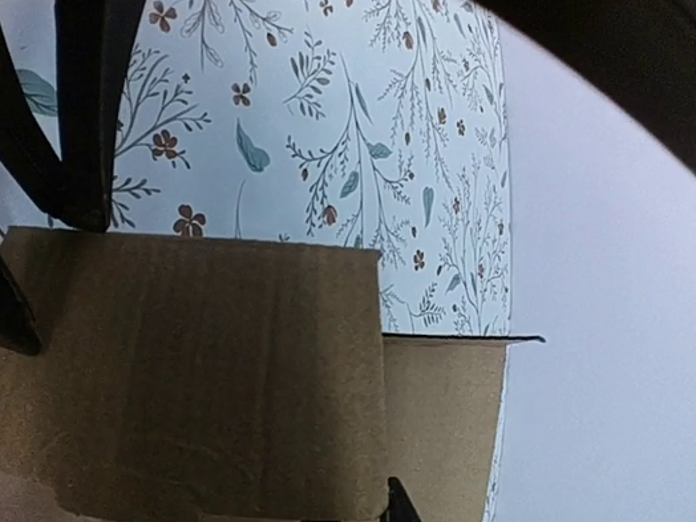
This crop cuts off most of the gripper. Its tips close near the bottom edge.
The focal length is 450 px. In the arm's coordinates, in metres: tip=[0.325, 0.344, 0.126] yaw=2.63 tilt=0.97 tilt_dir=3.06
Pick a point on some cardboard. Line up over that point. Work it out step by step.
Cardboard: pixel (206, 377)
Spot straight below the gripper: (125, 383)
Gap right in the picture ≈ -0.025 m (measured parallel to the ground, though from here the point appears right of the landing spot)
Gap up in the picture ≈ 0.032 m
Picture right, in the arm's axes = (cos(yaw), sin(yaw)) = (cos(2.63), sin(2.63)) = (-0.872, 0.490)
Picture up, in the arm's axes = (-sin(yaw), cos(yaw)) = (-0.490, -0.872)
Move = gap right * picture right + gap up * picture up = -0.025 * (-0.872, 0.490) + 0.032 * (-0.490, -0.872) = (0.006, -0.040) m
Goal = tip + move = (0.325, 0.344) + (0.006, -0.040) = (0.331, 0.304) m
Distance to move = sqrt(0.006^2 + (-0.040)^2) = 0.040 m
Lined up before the move (within 0.02 m)? 0.040 >= 0.02, so no
